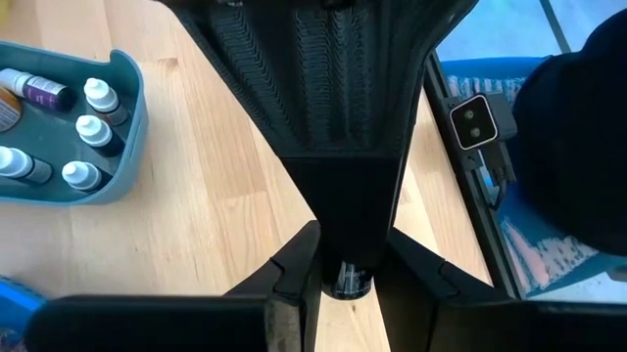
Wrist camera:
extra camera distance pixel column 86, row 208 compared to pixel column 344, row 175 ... 17.0 cm.
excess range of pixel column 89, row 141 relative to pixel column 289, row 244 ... 12.2 cm.
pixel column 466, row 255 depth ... 30.7 cm.
